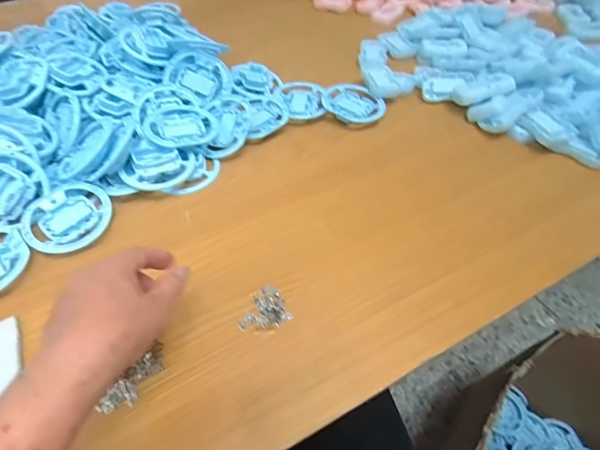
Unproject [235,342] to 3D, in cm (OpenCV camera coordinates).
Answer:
(-6.9, 12.5, 38.5)

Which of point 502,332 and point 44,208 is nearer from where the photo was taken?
point 44,208

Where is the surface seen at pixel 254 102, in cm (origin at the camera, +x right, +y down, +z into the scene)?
(-8.0, -20.9, 62.4)

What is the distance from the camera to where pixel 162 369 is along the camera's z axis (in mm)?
361

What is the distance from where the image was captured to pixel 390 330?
0.41 metres

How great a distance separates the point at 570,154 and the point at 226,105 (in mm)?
527

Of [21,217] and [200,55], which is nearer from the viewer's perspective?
[21,217]

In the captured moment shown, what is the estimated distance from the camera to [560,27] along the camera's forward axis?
0.82 m

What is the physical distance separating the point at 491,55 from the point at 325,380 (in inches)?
26.36

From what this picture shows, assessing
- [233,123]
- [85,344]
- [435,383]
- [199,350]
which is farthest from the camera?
[435,383]

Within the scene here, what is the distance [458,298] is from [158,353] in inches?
13.51

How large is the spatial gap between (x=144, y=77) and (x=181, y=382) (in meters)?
0.50

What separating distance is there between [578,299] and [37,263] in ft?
5.03

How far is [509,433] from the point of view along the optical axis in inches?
37.58

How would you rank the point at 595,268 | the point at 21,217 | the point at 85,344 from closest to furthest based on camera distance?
the point at 85,344, the point at 21,217, the point at 595,268

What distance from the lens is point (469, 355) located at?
1.18m

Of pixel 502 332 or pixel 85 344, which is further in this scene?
pixel 502 332

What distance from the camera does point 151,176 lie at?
49.0 cm

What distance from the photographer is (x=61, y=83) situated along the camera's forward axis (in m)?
0.55

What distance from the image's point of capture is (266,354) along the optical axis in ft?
1.26

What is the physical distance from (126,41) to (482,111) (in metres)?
0.61

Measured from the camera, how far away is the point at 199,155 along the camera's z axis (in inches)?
20.91

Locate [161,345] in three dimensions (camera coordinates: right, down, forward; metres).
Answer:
(-0.145, 0.125, 0.372)
